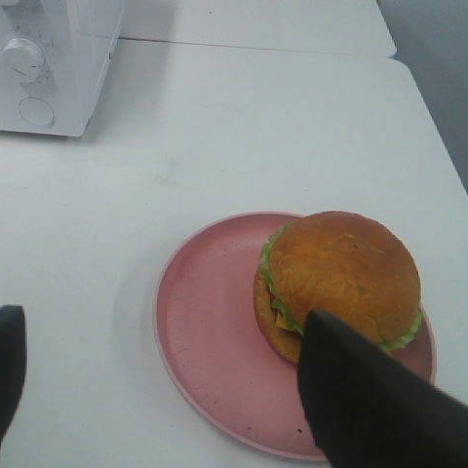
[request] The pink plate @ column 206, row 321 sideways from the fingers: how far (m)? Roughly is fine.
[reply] Right: 0.04 m
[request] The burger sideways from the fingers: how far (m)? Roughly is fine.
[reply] Right: 0.11 m
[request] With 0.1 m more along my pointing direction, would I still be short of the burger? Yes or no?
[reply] Yes
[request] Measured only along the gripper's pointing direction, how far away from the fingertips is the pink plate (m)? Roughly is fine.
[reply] Approximately 0.24 m
